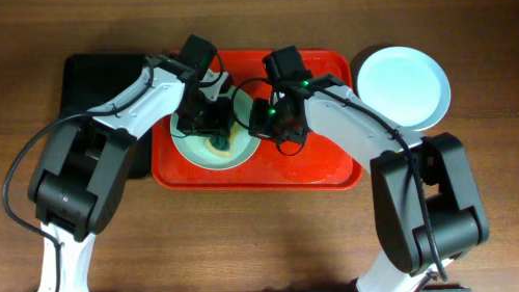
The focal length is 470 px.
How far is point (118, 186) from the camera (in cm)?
53.0
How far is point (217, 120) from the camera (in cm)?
83.2
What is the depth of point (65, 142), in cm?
52.0
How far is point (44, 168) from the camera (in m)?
0.53
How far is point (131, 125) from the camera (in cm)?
54.5
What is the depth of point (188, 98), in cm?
71.2
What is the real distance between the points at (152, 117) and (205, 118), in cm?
22.6
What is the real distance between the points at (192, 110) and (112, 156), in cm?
30.7
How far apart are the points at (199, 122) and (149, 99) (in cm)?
23.2
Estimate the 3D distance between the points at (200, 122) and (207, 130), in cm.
2.0
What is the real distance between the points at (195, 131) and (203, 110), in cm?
5.7
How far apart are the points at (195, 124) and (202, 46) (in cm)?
14.3
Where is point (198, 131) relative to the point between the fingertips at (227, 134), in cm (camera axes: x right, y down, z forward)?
-5.8, -1.0, -7.9
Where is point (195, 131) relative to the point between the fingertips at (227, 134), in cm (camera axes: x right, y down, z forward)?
-6.3, -1.0, -7.5
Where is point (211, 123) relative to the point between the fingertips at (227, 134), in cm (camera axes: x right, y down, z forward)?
-3.6, -2.6, -9.3
